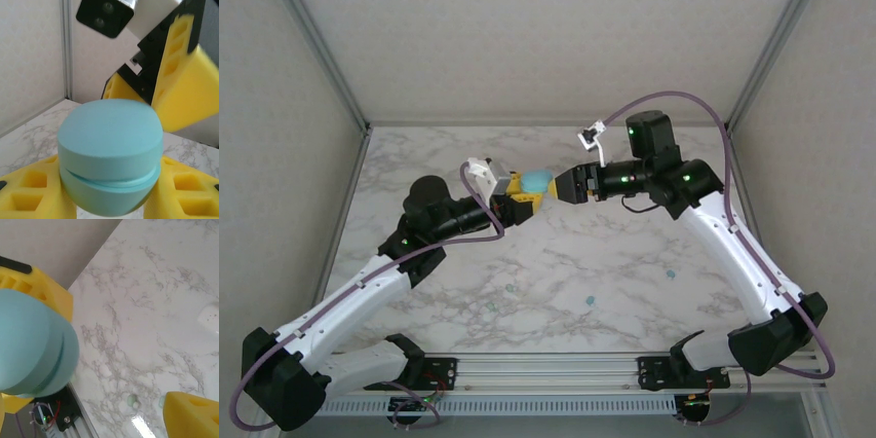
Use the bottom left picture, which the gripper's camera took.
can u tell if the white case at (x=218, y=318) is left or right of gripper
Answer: right
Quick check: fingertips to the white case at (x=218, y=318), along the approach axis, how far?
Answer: 27.3 cm
